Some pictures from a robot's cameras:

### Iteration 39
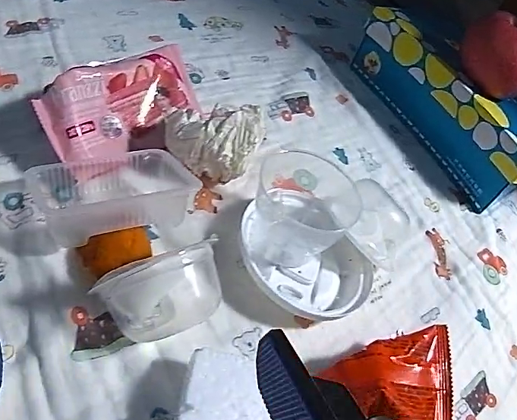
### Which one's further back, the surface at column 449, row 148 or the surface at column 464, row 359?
The surface at column 449, row 148, it's more distant.

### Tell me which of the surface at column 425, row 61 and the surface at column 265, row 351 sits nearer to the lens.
I'd say the surface at column 265, row 351.

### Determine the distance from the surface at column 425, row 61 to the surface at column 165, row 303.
The distance is about 359 millimeters.


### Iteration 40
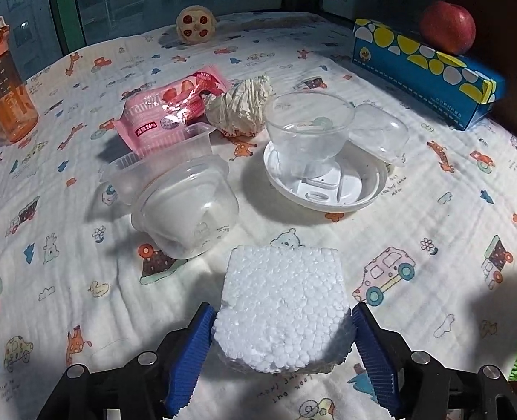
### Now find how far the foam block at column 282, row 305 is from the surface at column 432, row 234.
That's roughly 136 millimeters.

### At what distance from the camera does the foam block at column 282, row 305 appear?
109 millimeters from the camera.

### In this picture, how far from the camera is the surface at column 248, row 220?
The surface at column 248, row 220 sits about 181 millimeters away.


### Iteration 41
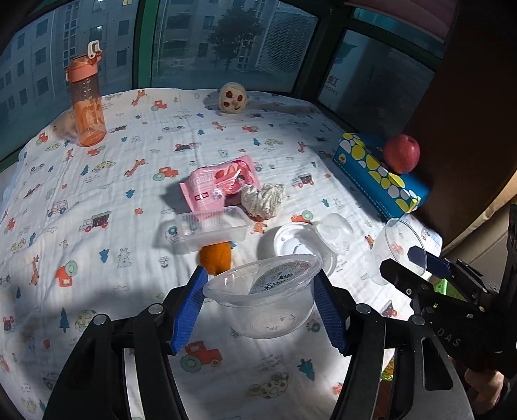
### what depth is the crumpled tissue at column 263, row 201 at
About 268 millimeters.

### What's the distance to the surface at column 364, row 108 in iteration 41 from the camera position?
The camera is 809 millimeters from the surface at column 364, row 108 in iteration 41.

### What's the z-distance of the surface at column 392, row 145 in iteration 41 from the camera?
Its depth is about 326 millimeters.


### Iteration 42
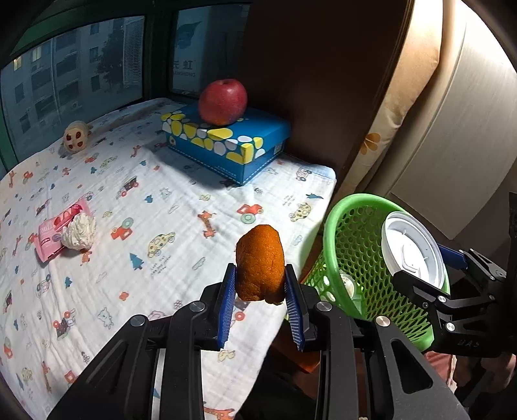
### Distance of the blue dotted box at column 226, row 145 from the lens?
I'd say 291 millimeters.


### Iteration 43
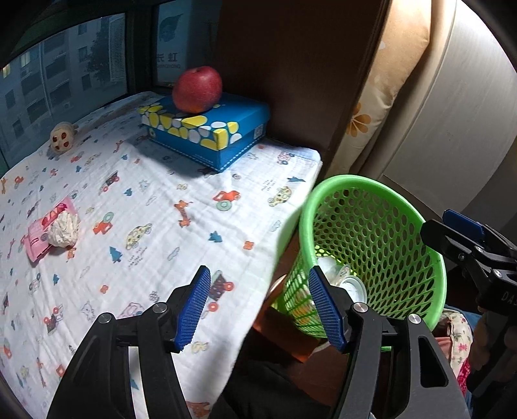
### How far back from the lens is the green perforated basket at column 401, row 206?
The camera is 290 millimeters from the green perforated basket at column 401, row 206.

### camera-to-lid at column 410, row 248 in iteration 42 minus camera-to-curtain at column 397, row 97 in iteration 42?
Something like -261 millimeters.

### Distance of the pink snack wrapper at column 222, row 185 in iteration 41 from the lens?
Approximately 299 millimeters.

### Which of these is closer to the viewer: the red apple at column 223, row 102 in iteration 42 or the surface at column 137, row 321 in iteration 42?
The surface at column 137, row 321 in iteration 42.

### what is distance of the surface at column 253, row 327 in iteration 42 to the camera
Close to 198 millimeters.

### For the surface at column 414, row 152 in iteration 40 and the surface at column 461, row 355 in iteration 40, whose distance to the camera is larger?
My answer is the surface at column 414, row 152 in iteration 40.

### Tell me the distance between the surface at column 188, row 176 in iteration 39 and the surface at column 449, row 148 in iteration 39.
About 288 millimeters, straight-line.

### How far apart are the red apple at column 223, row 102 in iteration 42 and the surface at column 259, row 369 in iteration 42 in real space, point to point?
Approximately 363 millimeters.

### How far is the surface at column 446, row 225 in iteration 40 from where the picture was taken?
Depth: 171 millimeters.

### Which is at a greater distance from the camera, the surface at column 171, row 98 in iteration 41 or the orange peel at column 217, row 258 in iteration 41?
The surface at column 171, row 98 in iteration 41, it's more distant.

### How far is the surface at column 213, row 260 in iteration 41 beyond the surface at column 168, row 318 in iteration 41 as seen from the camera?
That's about 159 millimeters.

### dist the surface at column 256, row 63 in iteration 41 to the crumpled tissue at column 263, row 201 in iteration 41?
It's about 573 millimeters.

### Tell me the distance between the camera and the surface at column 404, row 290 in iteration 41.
Depth: 117 millimeters.

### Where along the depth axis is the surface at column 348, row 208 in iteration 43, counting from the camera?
The surface at column 348, row 208 in iteration 43 sits about 332 millimeters away.

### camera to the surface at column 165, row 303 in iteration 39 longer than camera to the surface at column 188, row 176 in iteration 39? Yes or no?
no

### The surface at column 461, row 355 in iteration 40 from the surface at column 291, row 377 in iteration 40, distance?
approx 111 millimeters

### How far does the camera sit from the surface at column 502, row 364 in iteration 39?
Depth: 319 millimeters.

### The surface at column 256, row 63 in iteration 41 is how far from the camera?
About 564 millimeters.

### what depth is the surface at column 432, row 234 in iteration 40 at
167 millimeters, roughly.

